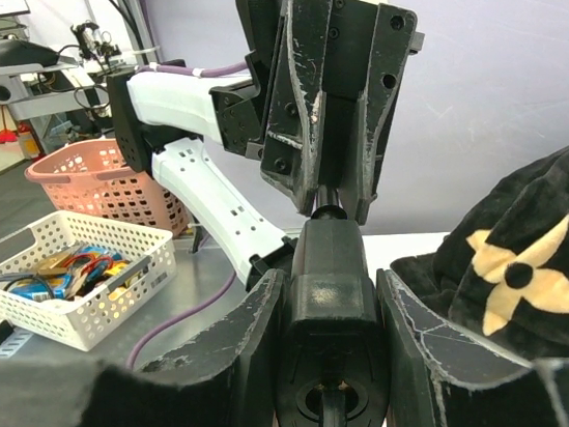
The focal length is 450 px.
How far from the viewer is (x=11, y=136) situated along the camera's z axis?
486.9cm

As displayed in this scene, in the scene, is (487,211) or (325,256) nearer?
(325,256)

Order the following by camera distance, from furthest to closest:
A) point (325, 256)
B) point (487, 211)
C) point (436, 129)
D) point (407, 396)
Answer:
point (436, 129) > point (487, 211) > point (325, 256) > point (407, 396)

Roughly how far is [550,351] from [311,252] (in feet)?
1.49

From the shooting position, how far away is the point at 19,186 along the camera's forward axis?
412.0cm

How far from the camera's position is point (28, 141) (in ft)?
15.28

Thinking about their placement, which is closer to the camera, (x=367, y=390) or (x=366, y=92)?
(x=367, y=390)

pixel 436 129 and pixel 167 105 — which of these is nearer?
pixel 167 105

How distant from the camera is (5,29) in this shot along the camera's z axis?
12.770 feet

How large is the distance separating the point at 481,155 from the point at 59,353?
0.71 metres

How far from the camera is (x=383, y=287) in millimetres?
124

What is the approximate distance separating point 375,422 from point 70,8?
172.34 inches

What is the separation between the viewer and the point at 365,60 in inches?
9.15

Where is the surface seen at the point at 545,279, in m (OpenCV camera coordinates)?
(0.277, 0.069, 0.441)

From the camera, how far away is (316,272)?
4.57 inches

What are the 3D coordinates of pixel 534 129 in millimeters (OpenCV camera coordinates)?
(396, -135, 669)

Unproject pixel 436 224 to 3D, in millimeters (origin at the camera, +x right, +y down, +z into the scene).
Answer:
(280, 20, 792)

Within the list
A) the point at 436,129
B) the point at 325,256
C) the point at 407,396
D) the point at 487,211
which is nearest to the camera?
the point at 407,396

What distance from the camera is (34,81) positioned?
2.413ft

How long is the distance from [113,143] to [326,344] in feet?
3.32

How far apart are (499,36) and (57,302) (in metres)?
0.76

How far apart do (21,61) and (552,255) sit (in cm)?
66.4

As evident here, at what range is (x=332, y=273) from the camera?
0.12 meters
